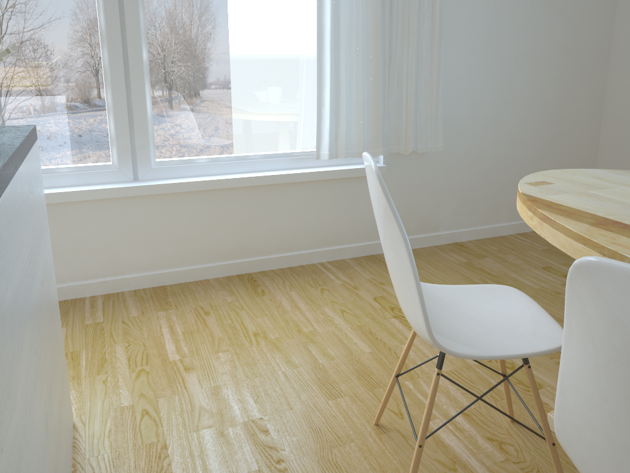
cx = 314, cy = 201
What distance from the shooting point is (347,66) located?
2.82 m

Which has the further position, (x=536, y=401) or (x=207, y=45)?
(x=207, y=45)

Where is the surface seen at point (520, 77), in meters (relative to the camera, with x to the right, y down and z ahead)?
(1.28, -0.78, 3.39)

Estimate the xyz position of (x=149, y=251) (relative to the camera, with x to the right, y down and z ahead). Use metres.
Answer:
(-0.84, 0.25, 2.76)

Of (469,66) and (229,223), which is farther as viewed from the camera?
(469,66)

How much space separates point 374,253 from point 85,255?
160cm

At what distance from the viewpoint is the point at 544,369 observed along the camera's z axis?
6.71 ft

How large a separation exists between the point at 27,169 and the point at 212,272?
5.65 feet

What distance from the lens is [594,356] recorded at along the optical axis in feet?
2.28

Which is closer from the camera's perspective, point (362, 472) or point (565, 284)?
point (362, 472)

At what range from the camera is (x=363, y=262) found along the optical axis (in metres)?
3.14

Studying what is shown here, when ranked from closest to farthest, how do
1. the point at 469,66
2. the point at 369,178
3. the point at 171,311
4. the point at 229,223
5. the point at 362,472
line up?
1. the point at 369,178
2. the point at 362,472
3. the point at 171,311
4. the point at 229,223
5. the point at 469,66

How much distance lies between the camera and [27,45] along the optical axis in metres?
2.43

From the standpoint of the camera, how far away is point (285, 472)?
1.53 metres

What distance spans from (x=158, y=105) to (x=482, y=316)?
6.27ft

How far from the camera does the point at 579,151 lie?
372 cm

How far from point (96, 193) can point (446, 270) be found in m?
1.87

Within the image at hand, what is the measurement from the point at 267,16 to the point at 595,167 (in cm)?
253

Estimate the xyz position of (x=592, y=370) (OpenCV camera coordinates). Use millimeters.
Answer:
(362, 220, 711)

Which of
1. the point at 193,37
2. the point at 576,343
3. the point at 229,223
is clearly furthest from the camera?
the point at 229,223

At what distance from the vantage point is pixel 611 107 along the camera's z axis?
366 centimetres

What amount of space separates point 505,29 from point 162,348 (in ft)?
8.60

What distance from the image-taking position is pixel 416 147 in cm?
308
